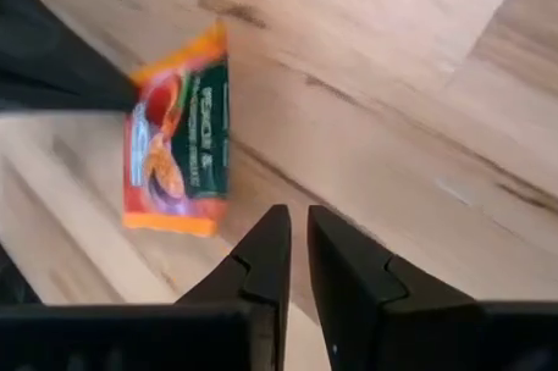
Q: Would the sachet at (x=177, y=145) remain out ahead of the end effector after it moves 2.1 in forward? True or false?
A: false
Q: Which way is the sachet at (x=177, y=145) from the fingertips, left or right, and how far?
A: left 4.2 cm
